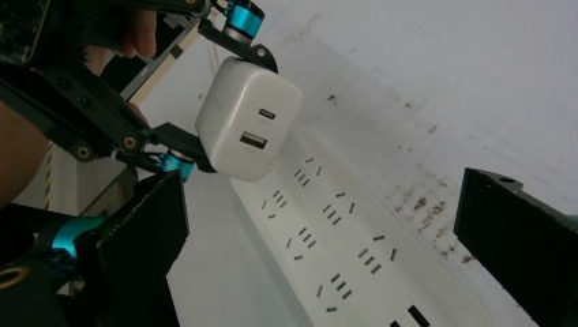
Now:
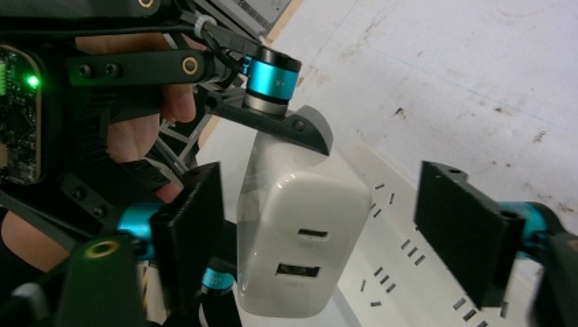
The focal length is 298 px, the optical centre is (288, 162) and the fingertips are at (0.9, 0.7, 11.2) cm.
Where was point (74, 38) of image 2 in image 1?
out of view
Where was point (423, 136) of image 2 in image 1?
[348, 121]
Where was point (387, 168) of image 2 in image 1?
[317, 145]
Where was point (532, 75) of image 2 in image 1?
[433, 81]
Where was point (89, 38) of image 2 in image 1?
out of view
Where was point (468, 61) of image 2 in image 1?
[390, 63]
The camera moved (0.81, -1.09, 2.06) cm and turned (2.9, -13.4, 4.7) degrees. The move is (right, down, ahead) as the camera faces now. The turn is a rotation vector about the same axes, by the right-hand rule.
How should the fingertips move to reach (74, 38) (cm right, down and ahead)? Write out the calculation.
Same point in image 1: out of view, so can't triangulate
Depth by eye ≈ 8.4 cm
Right of the camera = (x - centre x) * depth / focal length = (74 - 288) * 8.4 / 298 = -6.0 cm
Down from the camera = (y - centre y) * depth / focal length = (38 - 162) * 8.4 / 298 = -3.5 cm
Offset = (right, down, depth) - fingertips = (-6.0, -3.5, 8.4) - (0.9, 0.7, 11.2) = (-6.9, -4.2, -2.8) cm
If I closed now, would that point be between the fingertips? no
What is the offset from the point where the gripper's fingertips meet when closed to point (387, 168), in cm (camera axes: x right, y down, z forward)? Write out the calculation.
Same point in image 1: (317, 145)
Lens distortion: small
Without the rotation = (317, 145) rotated by (-2.9, 13.4, -4.7) degrees = (389, 154)
Disparity in y = 154 - 168 = -14 px
Pixels from centre = 154 - 162 = -8 px
Depth = (focal length * move down - pixels from centre * move ahead) / disparity = (298 * (-1.09) - (-8) * 2.06) / (-14) = (-324.82 - (-16.48)) / (-14) = -308.34 / (-14) = 22.0 cm
Right of the camera = (x - centre x) * depth / focal length = (387 - 288) * 22.0 / 298 = 7.3 cm
Down from the camera = (y - centre y) * depth / focal length = (168 - 162) * 22.0 / 298 = 0.4 cm
Offset = (right, down, depth) - fingertips = (7.3, 0.4, 22.0) - (0.9, 0.7, 11.2) = (6.4, -0.3, 10.8) cm
If I closed now, would that point be between the fingertips? no
